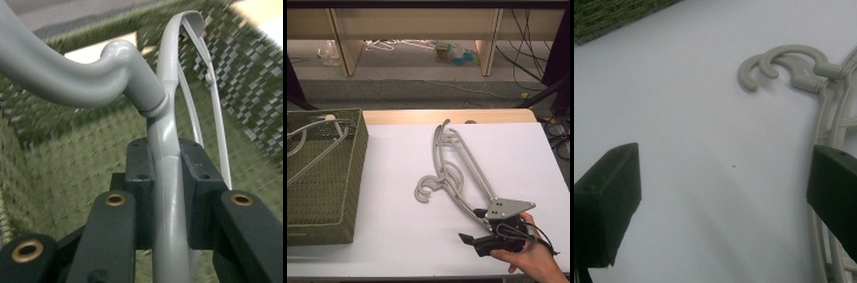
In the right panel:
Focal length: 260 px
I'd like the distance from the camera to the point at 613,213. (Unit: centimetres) It's roughly 7.3 cm from the lens.
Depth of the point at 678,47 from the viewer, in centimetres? Around 29.9 cm.
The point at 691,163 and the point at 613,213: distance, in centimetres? Close to 13.8 cm.
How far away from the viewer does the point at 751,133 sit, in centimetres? About 22.7 cm.
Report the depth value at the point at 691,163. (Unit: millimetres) Depth: 211 mm.
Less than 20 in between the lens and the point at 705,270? Yes.
